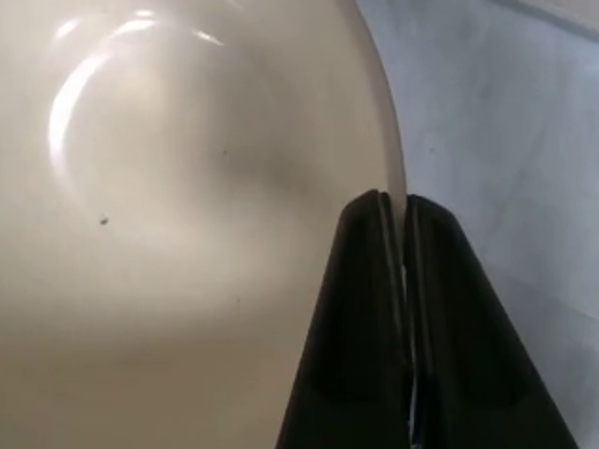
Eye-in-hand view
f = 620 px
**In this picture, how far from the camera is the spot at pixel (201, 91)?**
roughly 20 cm

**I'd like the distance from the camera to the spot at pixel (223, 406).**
roughly 17 cm

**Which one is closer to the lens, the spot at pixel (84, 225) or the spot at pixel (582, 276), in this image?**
the spot at pixel (84, 225)

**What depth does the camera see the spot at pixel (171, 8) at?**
roughly 19 cm

